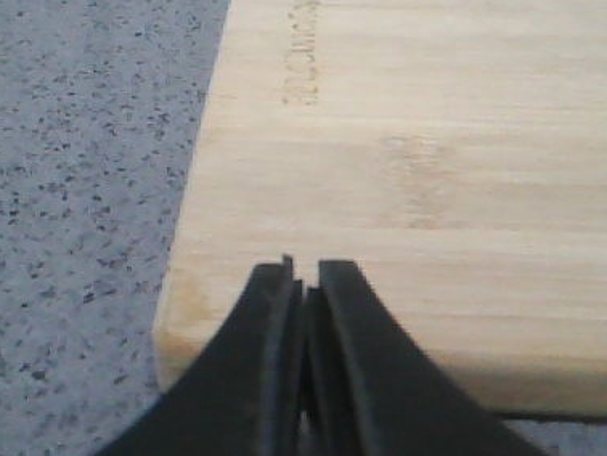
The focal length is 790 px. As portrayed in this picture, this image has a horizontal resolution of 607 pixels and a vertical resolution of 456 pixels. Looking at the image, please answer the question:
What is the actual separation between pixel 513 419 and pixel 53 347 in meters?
0.093

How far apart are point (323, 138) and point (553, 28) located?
0.101 metres

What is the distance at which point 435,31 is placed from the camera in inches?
9.68

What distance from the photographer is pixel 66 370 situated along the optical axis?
0.164 meters

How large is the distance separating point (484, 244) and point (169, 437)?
10.7 centimetres

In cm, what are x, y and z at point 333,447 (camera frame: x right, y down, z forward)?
(0.3, 2.5, 9.6)

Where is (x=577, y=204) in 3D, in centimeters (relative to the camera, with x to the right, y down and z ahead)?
(6.2, -0.5, 18.0)

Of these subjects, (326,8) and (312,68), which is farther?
(326,8)

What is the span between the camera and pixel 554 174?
18.8 cm

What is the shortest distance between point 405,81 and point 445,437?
0.158 m

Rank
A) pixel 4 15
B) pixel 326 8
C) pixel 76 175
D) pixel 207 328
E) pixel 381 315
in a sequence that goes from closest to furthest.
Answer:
pixel 381 315 → pixel 207 328 → pixel 76 175 → pixel 326 8 → pixel 4 15

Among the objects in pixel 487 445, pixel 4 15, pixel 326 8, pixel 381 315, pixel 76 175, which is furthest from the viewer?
pixel 4 15

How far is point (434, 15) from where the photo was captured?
0.833 ft

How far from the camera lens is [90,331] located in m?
0.171

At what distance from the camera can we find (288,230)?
6.69 inches

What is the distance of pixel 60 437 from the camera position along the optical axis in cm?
15.3

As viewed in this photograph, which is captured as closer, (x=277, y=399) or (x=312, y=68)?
(x=277, y=399)

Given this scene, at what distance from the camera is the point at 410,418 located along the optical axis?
7.8 centimetres

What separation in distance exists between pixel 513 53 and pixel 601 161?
0.185 feet

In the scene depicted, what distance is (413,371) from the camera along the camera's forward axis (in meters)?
0.088

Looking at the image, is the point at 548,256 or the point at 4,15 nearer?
the point at 548,256

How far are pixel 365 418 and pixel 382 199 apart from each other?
0.104 metres

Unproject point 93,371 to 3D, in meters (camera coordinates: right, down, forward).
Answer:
(-0.042, 0.028, 0.164)
